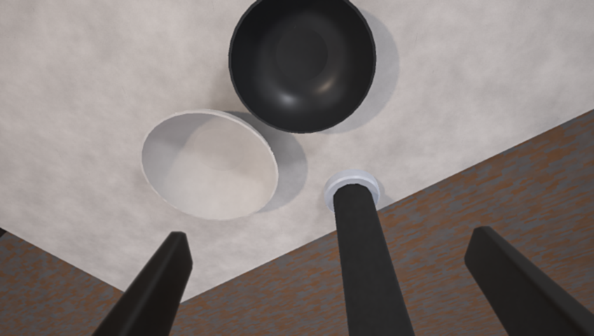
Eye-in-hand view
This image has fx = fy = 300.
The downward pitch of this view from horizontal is 53 deg.
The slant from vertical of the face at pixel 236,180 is 55 deg.
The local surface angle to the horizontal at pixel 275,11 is 46 deg.
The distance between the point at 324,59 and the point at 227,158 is 8.1 inches.
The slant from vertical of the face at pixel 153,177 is 17 deg.
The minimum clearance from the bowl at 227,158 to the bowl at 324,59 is 0.6 inches.
